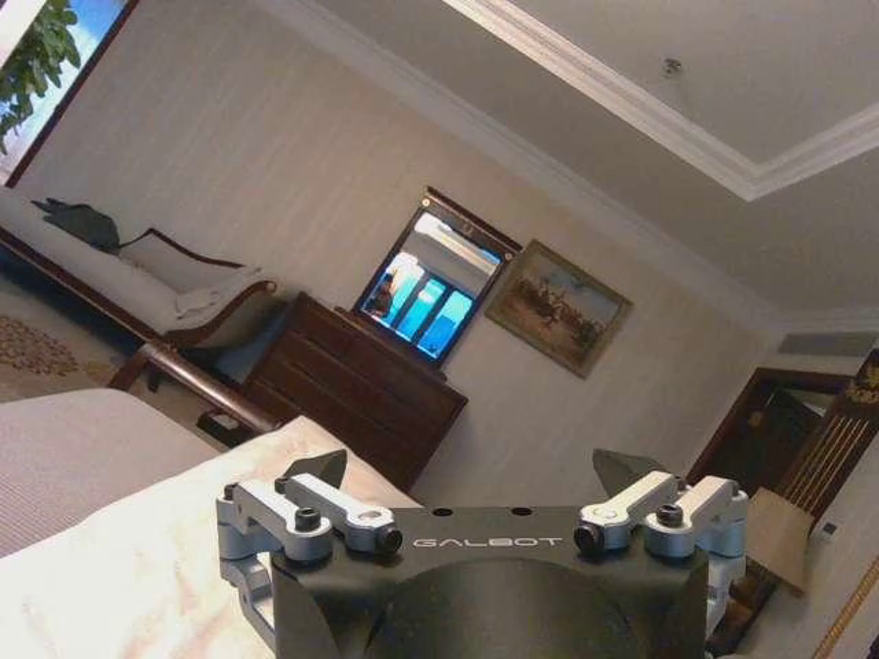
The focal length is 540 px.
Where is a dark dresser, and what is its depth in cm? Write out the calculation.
Position in the image: (327, 370)
Opposite edges: (274, 341), (440, 441)
Size in pixels = √((440 − 274)² + (441 − 341)²) = 194 px
Real size ≈ 110.3 cm
Distance = focal length × real size ÷ size in pixels = 540 × 110.3 ÷ 194 = 307.0 cm
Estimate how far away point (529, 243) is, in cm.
359.2
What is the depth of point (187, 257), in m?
3.51
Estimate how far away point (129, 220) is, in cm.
355.6
